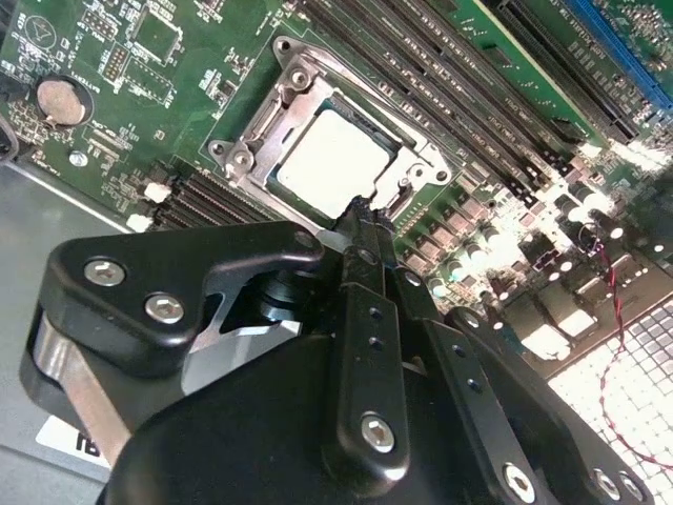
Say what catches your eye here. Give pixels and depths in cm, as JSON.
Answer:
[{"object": "cpu cover", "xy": [276, 100], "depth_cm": 18.2}]

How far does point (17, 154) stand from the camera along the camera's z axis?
7.57 inches

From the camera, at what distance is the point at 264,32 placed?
6.83 inches

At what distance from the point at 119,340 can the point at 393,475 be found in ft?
0.15

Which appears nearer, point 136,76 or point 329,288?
point 329,288

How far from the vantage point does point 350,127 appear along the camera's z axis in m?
0.19

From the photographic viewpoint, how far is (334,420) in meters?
0.06

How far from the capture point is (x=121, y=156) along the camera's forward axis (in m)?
0.20

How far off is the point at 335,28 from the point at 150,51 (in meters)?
0.08

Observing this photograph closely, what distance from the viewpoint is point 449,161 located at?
203 millimetres

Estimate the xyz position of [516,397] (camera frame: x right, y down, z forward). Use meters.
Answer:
(0.042, 0.034, 0.096)

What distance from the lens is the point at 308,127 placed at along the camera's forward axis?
0.19 m

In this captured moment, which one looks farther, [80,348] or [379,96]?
[379,96]

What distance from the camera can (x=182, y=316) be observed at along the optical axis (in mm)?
70

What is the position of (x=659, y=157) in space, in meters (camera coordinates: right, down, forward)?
(0.158, -0.045, 0.201)

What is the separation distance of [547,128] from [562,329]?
0.11m

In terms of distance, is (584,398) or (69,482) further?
(584,398)
